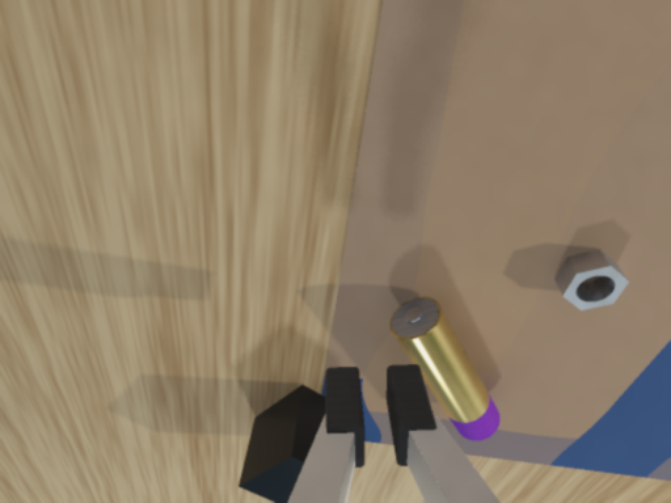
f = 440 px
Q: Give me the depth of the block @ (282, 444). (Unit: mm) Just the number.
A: 173
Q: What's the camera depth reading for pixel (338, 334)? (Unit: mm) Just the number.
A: 167
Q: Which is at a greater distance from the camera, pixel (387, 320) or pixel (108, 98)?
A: pixel (387, 320)
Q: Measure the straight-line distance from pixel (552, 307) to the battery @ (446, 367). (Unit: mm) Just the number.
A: 42
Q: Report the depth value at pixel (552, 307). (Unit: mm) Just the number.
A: 151
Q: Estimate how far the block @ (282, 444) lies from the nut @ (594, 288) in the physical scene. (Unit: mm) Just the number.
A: 126
